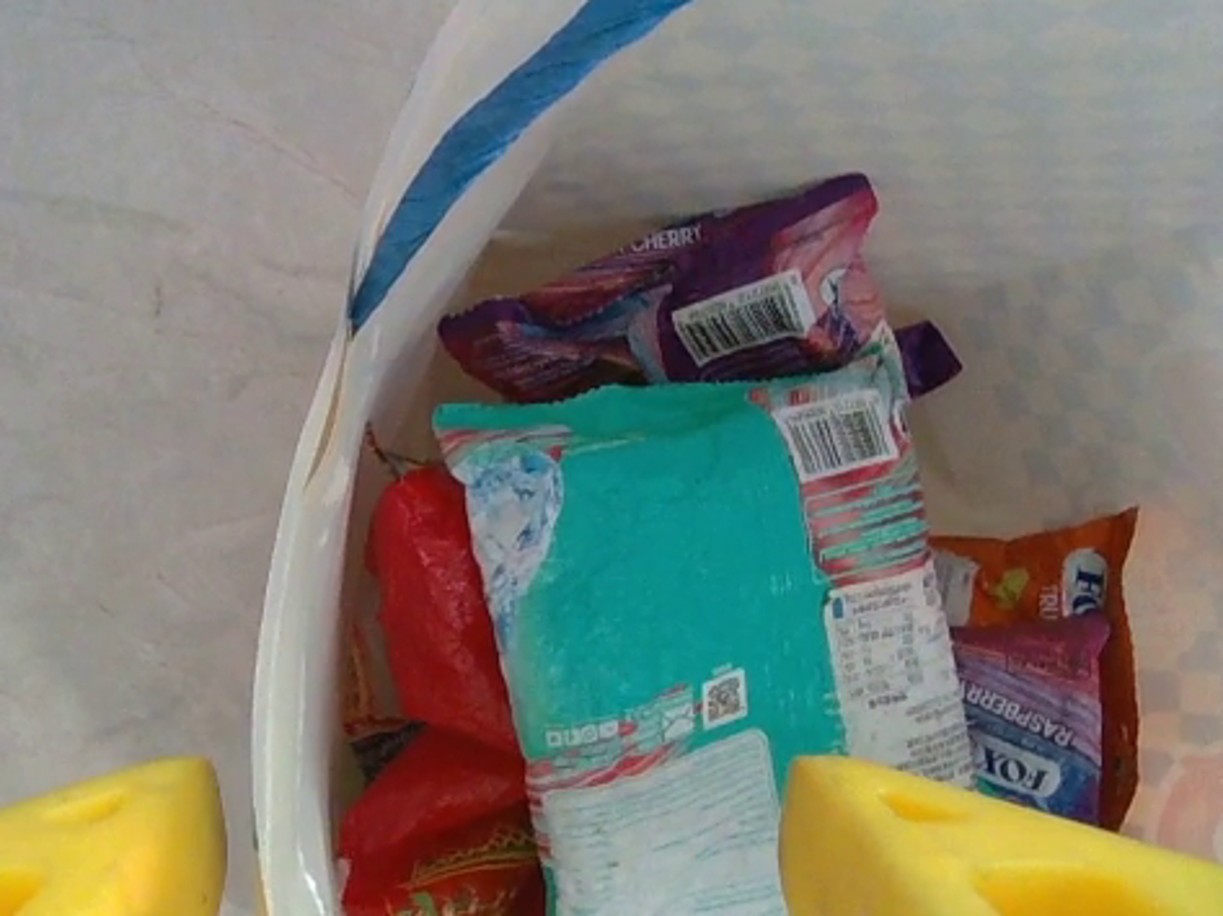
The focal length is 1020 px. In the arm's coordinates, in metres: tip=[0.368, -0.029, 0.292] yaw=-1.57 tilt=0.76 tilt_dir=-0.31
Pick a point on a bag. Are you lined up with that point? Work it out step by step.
Bag: at (1074, 94)
Spot straight below the gripper: (273, 728)
Gap right in the image ≈ 0.130 m
Gap up in the image ≈ 0.123 m
Image right, in the arm's axes = (cos(yaw), sin(yaw)) = (cos(-1.57), sin(-1.57)) = (0.001, -1.000)
Image up, in the arm's axes = (-sin(yaw), cos(yaw)) = (1.000, 0.001)
Move = gap right × image right + gap up × image up = 0.130 × (0.001, -1.000) + 0.123 × (1.000, 0.001) = (0.123, -0.130) m
New position = tip + move = (0.368, -0.029) + (0.123, -0.130) = (0.491, -0.159) m
Distance to move = √(0.123² + (-0.130)²) = 0.179 m
Lined up (within 0.02 m)? 0.179 ≥ 0.02, so no
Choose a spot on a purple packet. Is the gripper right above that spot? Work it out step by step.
Purple packet: at (753, 293)
Spot straight below the gripper: (273, 728)
Gap right in the image ≈ 0.108 m
Gap up in the image ≈ 0.112 m
Image right, in the arm's axes = (cos(yaw), sin(yaw)) = (cos(-1.57), sin(-1.57)) = (0.001, -1.000)
Image up, in the arm's axes = (-sin(yaw), cos(yaw)) = (1.000, 0.001)
Move = gap right × image right + gap up × image up = 0.108 × (0.001, -1.000) + 0.112 × (1.000, 0.001) = (0.112, -0.108) m
New position = tip + move = (0.368, -0.029) + (0.112, -0.108) = (0.480, -0.137) m
Distance to move = √(0.112² + (-0.108)²) = 0.156 m
Lined up (within 0.02 m)? 0.156 ≥ 0.02, so no
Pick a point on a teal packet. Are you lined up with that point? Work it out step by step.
Teal packet: at (707, 567)
Spot straight below the gripper: (273, 728)
Gap right in the image ≈ 0.081 m
Gap up in the image ≈ 0.038 m
Image right, in the arm's axes = (cos(yaw), sin(yaw)) = (cos(-1.57), sin(-1.57)) = (0.001, -1.000)
Image up, in the arm's axes = (-sin(yaw), cos(yaw)) = (1.000, 0.001)
Move = gap right × image right + gap up × image up = 0.081 × (0.001, -1.000) + 0.038 × (1.000, 0.001) = (0.038, -0.081) m
New position = tip + move = (0.368, -0.029) + (0.038, -0.081) = (0.406, -0.110) m
Distance to move = √(0.038² + (-0.081)²) = 0.089 m
Lined up (within 0.02 m)? 0.089 ≥ 0.02, so no
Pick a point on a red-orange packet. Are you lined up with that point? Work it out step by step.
Red-orange packet: at (1063, 573)
Spot straight below the gripper: (273, 728)
Gap right in the image ≈ 0.216 m
Gap up in the image ≈ 0.044 m
Image right, in the arm's axes = (cos(yaw), sin(yaw)) = (cos(-1.57), sin(-1.57)) = (0.001, -1.000)
Image up, in the arm's axes = (-sin(yaw), cos(yaw)) = (1.000, 0.001)
Move = gap right × image right + gap up × image up = 0.216 × (0.001, -1.000) + 0.044 × (1.000, 0.001) = (0.044, -0.216) m
New position = tip + move = (0.368, -0.029) + (0.044, -0.216) = (0.412, -0.245) m
Distance to move = √(0.044² + (-0.216)²) = 0.220 m
Lined up (within 0.02 m)? 0.220 ≥ 0.02, so no
